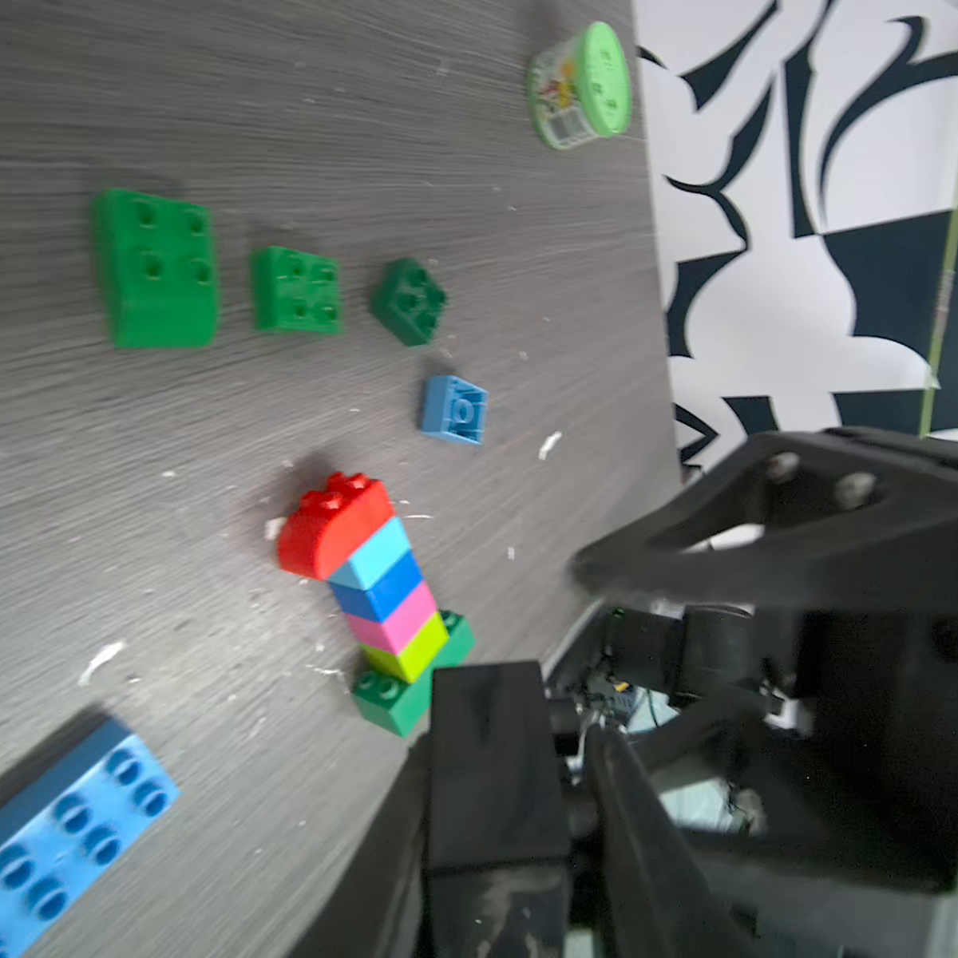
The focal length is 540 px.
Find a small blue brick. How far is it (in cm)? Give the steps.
Position in the image: (452, 401)
Edges: (451, 440), (459, 379)
Size in the image = sqrt((459 - 451)**2 + (440 - 379)**2) = 62 px
Physical size ~ 3.5 cm
Depth = focal length * physical size / size in the image = 540 * 3.5 / 62 = 30.5 cm
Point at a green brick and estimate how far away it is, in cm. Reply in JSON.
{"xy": [154, 237], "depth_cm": 18.6}
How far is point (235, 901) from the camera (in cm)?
23.4
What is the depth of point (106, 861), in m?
0.18
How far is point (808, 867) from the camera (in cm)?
11.2
